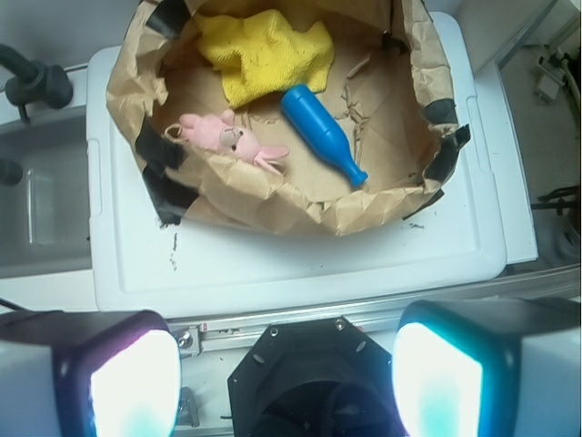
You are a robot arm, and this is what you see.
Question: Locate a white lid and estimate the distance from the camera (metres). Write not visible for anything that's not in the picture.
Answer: x=300, y=264, 0.309 metres

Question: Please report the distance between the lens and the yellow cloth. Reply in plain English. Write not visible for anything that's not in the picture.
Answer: Maybe 0.274 metres.

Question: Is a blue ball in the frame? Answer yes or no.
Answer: no

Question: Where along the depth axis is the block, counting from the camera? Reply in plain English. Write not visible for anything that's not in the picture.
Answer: not visible

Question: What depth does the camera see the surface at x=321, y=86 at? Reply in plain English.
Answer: It's about 0.301 metres away.

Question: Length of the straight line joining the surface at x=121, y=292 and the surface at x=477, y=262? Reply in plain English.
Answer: Estimated: 0.378 metres.

